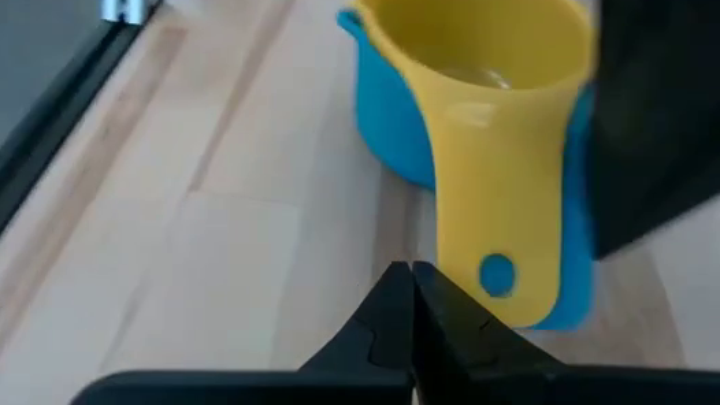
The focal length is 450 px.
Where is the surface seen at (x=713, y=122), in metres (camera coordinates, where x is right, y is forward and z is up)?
(0.079, 0.097, 0.018)

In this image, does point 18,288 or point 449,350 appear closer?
point 449,350

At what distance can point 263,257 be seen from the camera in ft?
0.503

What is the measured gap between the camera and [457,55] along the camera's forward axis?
0.180 metres

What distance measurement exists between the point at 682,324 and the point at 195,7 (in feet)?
0.867

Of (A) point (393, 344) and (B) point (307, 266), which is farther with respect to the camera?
(B) point (307, 266)

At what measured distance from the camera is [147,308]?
139 mm

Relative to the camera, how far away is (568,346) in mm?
143

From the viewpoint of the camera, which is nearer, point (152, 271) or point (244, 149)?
point (152, 271)

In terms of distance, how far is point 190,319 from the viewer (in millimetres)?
138

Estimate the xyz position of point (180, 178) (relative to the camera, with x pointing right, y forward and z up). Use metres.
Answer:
(-0.069, 0.170, 0.009)

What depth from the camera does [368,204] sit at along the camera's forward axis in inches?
6.70

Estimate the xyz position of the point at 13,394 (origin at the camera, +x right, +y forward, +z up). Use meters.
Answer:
(-0.096, 0.122, -0.053)

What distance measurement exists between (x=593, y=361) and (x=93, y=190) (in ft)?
0.602

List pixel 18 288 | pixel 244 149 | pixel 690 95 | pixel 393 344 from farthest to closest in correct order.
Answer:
pixel 244 149
pixel 18 288
pixel 690 95
pixel 393 344

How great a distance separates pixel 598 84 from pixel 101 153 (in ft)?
0.573

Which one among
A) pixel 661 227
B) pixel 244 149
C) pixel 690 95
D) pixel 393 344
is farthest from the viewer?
pixel 244 149

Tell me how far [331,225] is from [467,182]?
61 millimetres

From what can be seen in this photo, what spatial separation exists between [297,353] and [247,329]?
0.058 feet

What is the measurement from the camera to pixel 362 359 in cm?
6.1

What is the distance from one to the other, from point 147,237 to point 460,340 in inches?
4.92

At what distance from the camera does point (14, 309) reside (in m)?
0.136

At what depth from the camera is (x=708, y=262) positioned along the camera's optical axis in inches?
6.56
